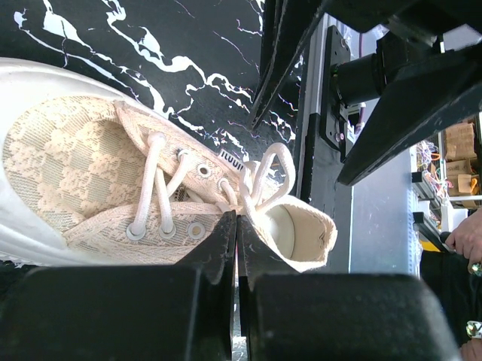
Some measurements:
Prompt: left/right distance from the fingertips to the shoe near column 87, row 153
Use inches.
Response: 2.9 in left

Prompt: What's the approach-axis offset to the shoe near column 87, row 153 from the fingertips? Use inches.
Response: 0.9 in

